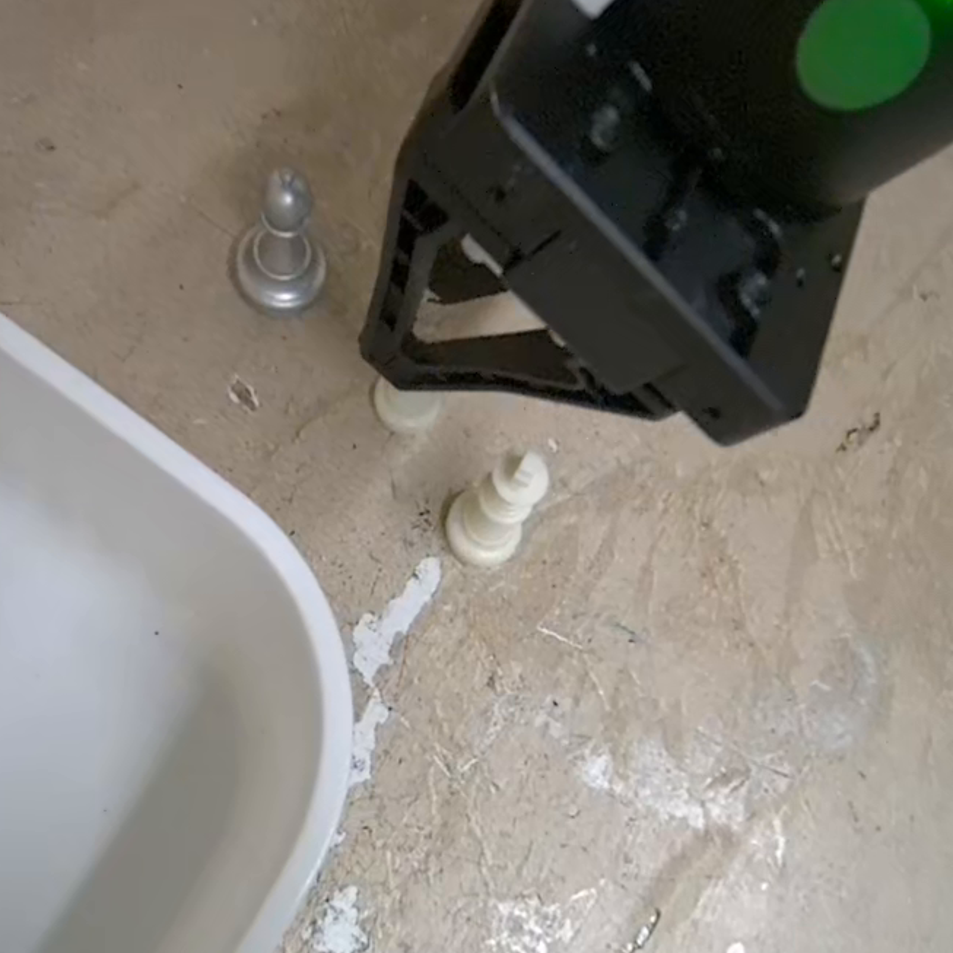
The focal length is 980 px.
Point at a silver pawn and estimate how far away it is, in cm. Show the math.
Location: (279, 250)
Edges: (258, 309), (311, 202)
Size in pixels = √((311 - 258)² + (309 - 202)²) = 119 px
Physical size ≈ 3.1 cm
Depth = focal length · physical size / size in pixels = 980 · 3.1 / 119 = 25.5 cm
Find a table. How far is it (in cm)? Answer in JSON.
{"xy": [645, 745], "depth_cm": 25.1}
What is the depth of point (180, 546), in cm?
20.6
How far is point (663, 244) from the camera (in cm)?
13.9
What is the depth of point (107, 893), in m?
0.222
